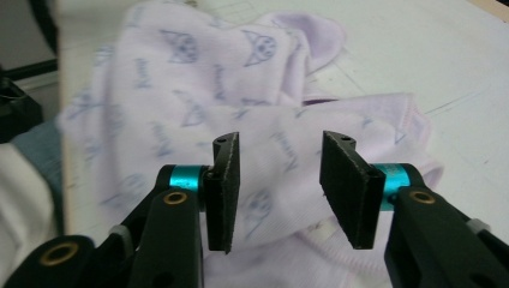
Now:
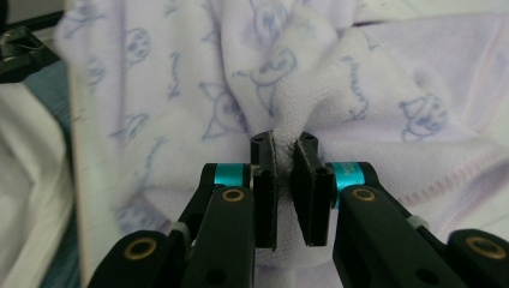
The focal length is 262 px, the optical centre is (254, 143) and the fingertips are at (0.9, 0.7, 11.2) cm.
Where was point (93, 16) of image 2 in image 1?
[91, 103]
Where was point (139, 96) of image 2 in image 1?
[129, 160]
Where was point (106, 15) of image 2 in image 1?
[101, 103]
